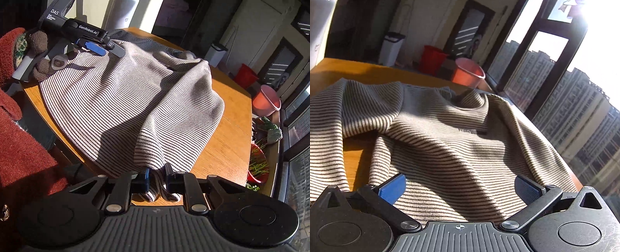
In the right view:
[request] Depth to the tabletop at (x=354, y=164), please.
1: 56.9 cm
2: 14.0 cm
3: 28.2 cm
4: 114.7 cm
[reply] 2
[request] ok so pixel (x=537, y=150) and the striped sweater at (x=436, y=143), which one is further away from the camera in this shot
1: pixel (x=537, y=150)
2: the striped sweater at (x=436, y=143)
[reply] 1
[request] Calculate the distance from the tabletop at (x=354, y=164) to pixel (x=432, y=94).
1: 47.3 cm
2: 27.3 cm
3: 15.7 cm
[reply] 3
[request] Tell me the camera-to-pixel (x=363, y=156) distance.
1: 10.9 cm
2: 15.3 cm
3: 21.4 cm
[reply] 2
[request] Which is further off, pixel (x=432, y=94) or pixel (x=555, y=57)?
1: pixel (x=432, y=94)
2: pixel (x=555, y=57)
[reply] 2
